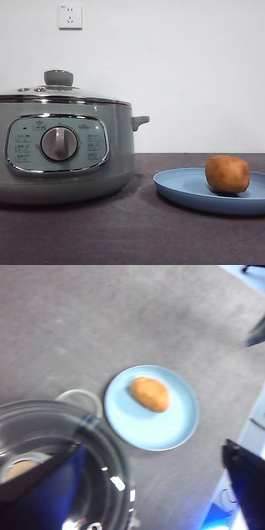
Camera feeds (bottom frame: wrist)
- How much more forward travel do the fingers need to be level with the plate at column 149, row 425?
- 355 millimeters
